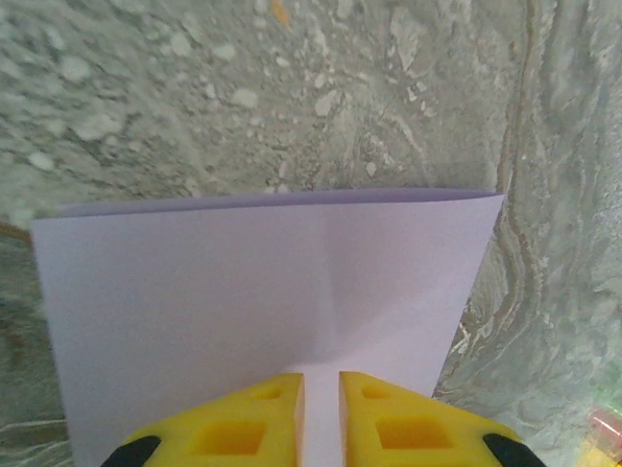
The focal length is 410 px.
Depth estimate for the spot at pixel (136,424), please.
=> Relative to the camera, the spot at pixel (136,424) sits at a depth of 82 millimeters.
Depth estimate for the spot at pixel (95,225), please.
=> Relative to the camera, the spot at pixel (95,225) sits at a depth of 63 millimeters.
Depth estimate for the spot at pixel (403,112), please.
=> Relative to the camera, the spot at pixel (403,112) sits at a depth of 86 millimeters.
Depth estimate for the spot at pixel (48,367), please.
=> Relative to the camera, the spot at pixel (48,367) sits at a depth of 68 millimeters.
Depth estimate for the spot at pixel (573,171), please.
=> Relative to the camera, the spot at pixel (573,171) sits at a depth of 131 millimeters.
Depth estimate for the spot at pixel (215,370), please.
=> Relative to the camera, the spot at pixel (215,370) sits at a depth of 87 millimeters.
